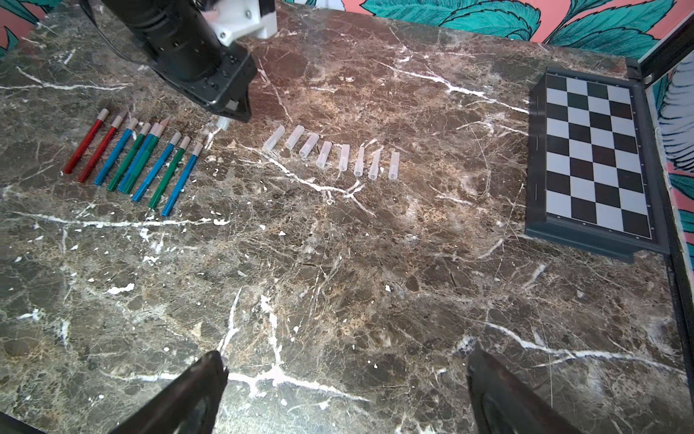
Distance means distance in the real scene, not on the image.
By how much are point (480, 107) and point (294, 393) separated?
0.457 meters

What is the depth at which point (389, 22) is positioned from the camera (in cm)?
47.2

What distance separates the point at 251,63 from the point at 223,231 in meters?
0.191

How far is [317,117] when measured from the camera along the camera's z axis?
0.390 m

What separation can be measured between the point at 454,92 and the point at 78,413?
24.48 inches

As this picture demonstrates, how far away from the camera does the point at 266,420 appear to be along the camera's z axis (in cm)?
24.8

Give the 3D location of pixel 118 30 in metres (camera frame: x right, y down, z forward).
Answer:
(-0.444, -0.354, 0.479)

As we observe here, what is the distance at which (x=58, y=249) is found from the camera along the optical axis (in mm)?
318

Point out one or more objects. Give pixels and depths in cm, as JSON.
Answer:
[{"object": "checkerboard", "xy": [597, 157], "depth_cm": 30.9}, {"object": "marble table", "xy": [338, 281], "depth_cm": 29.7}]

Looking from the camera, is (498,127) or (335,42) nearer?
(498,127)

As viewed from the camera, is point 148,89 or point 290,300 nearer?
point 290,300

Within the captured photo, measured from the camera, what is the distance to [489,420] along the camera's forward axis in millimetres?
82

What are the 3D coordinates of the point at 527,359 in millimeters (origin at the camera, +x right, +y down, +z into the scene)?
(201, 138, 263)

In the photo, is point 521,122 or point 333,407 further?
point 521,122

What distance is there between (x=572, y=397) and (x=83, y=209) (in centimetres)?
63.4

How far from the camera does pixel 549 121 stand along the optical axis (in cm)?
33.1

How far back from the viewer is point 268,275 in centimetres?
30.1

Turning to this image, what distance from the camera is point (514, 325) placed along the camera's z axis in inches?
10.84
